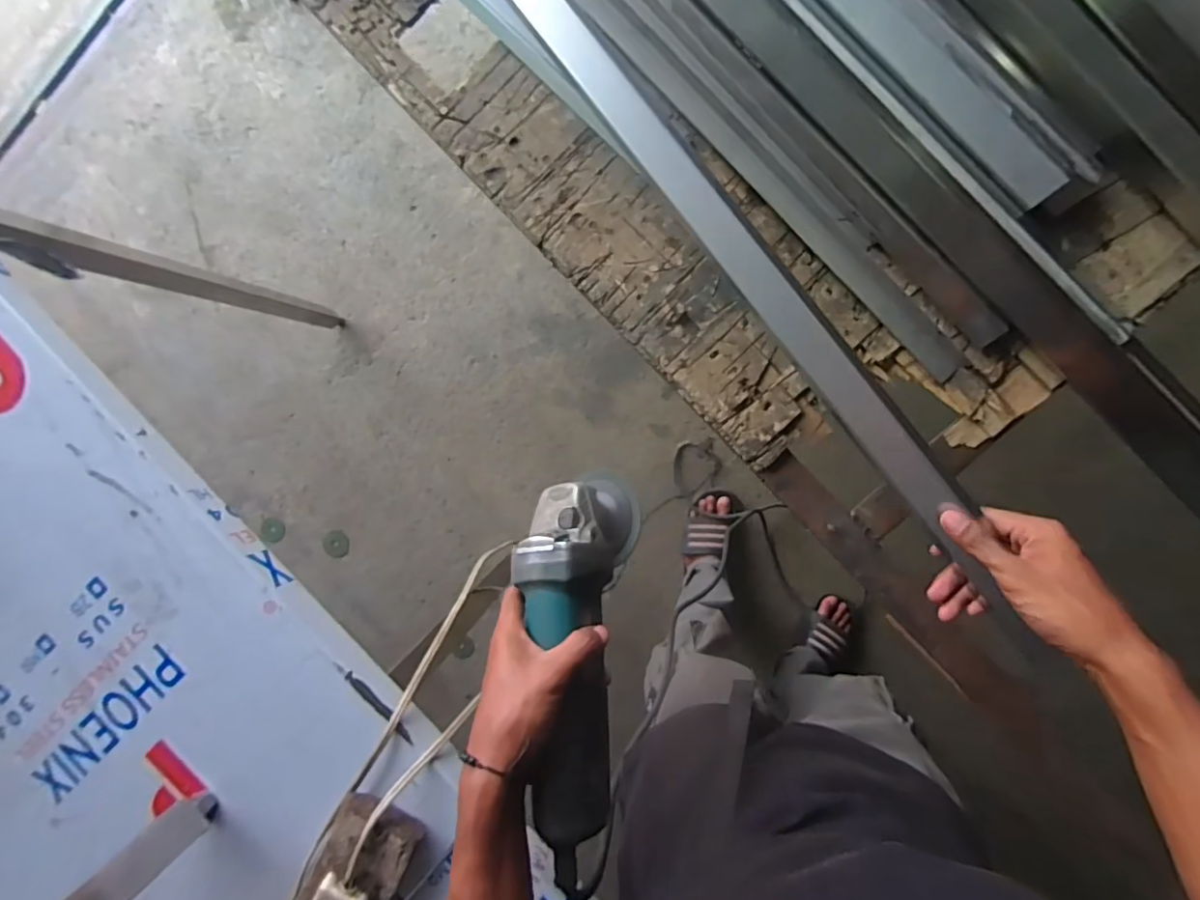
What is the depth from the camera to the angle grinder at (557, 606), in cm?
44.8
